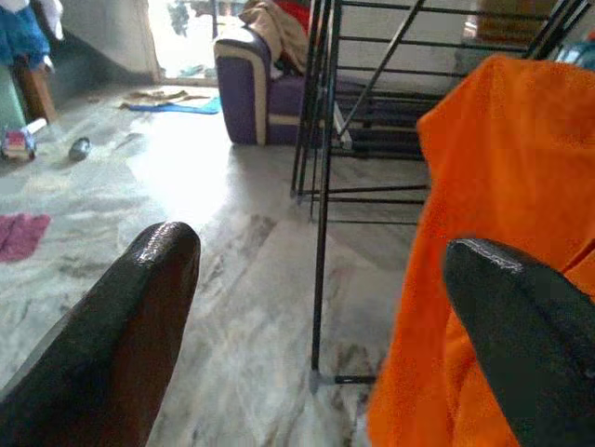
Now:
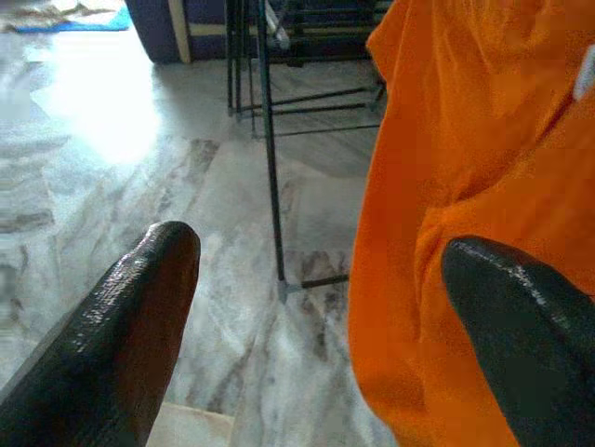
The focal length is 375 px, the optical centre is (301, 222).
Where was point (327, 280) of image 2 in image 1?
[362, 378]
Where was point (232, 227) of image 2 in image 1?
[276, 305]
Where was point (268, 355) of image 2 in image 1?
out of view
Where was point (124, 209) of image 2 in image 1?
hidden
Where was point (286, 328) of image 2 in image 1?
[312, 424]
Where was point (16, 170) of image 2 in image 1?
[98, 222]
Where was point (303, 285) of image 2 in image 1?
[336, 379]
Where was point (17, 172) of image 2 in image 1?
[98, 224]
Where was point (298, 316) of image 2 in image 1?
[327, 413]
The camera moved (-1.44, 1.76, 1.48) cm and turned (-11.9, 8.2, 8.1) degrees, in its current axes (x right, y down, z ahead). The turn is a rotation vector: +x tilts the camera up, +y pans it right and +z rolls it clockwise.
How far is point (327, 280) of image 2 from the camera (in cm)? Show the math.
Match in image 1: (362, 378)
Lens distortion: small
With the camera's turn undone = (362, 378) rotated by (11.9, -8.2, -8.1) degrees = (320, 286)
Shift in x = 320 - 327 = -7 px, too small to triangulate
Depth ≈ 90.6 cm
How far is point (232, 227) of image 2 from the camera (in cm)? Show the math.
Match in image 1: (276, 305)
Lens distortion: small
With the camera's turn undone = (276, 305) rotated by (11.9, -8.2, -8.1) degrees = (229, 233)
Shift in y = 233 - 227 = 6 px, too small to triangulate
Depth ≈ 103.7 cm
